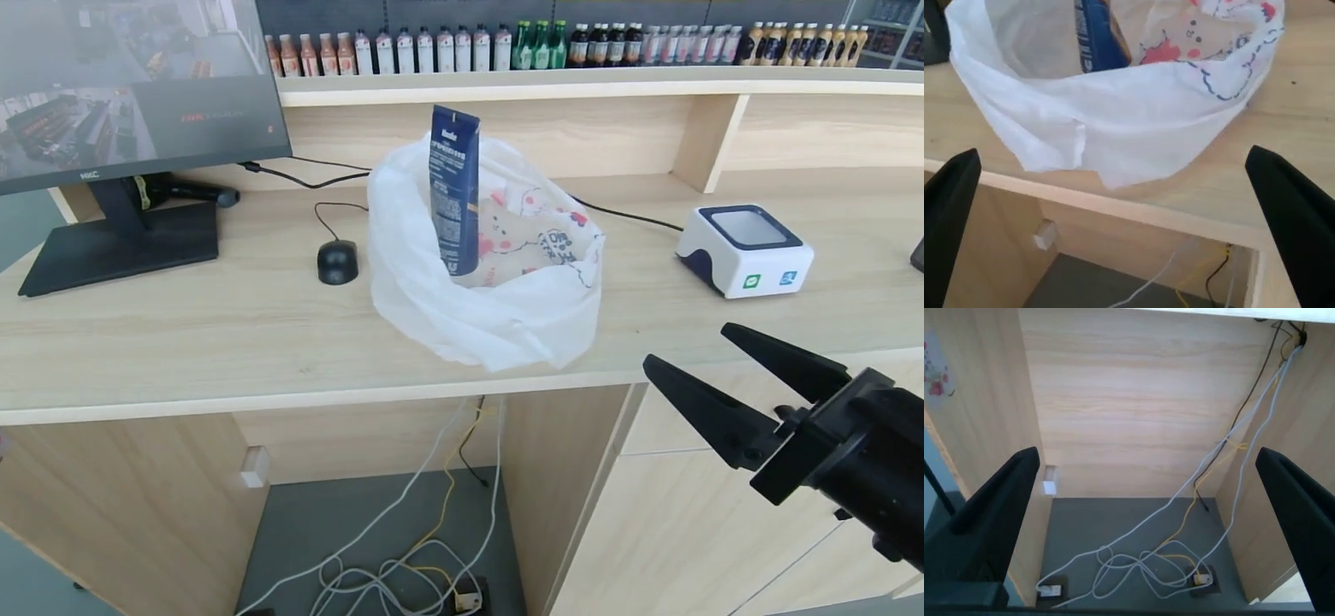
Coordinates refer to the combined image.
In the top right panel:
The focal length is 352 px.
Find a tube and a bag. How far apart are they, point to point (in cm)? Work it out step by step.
Tube: pixel (1096, 27), depth ≈ 33.1 cm
Bag: pixel (1103, 100), depth ≈ 26.4 cm
Gap across the image ≈ 8.3 cm
Depth gap = 33.1 − 26.4 = 6.7 cm
Total distance = √(gap across the image² + depth gap²) = √(8.3² + 6.7²) = 10.7 cm
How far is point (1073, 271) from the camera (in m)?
1.307
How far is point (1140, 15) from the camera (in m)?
0.422
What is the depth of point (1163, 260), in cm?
109.7
